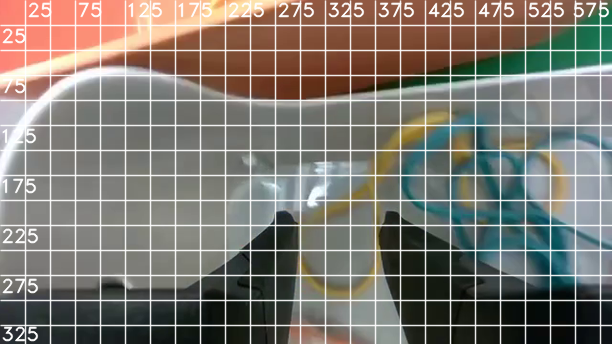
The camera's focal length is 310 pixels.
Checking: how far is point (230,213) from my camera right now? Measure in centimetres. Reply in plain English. Depth: 12.4 cm.
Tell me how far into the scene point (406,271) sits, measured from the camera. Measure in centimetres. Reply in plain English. Its depth is about 8.1 cm.
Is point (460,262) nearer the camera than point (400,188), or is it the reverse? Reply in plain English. Point (460,262), it seems.
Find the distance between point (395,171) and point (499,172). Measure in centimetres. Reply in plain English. ~3.6 cm
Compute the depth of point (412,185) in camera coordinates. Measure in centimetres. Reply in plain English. Its depth is about 11.4 cm.
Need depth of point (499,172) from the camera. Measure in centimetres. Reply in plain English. I'd say 10.8 cm.
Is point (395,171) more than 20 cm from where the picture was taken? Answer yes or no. No
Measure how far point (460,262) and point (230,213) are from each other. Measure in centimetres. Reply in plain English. Straight line: 8.5 cm.
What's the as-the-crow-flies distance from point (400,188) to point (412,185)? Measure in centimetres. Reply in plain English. roughly 0.5 cm
